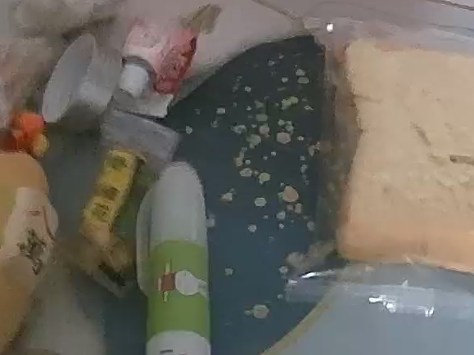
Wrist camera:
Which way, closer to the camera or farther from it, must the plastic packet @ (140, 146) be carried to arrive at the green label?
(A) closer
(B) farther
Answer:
A
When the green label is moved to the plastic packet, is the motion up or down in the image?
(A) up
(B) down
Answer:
A
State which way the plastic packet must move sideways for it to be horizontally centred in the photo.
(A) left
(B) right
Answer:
B
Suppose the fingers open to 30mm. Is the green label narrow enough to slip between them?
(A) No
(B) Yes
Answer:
B
